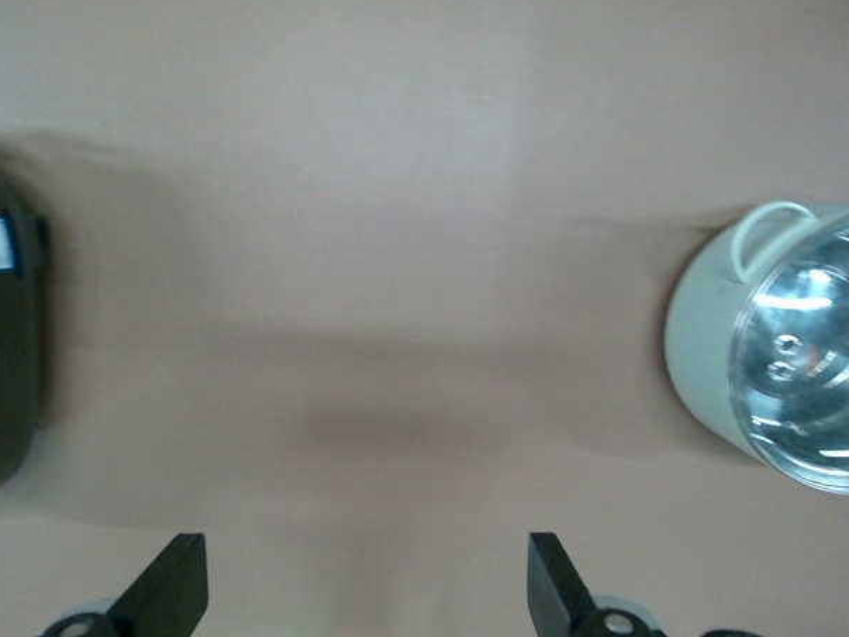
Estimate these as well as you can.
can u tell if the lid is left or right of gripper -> Right.
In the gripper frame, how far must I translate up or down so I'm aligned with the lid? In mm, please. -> Up: 34 mm.
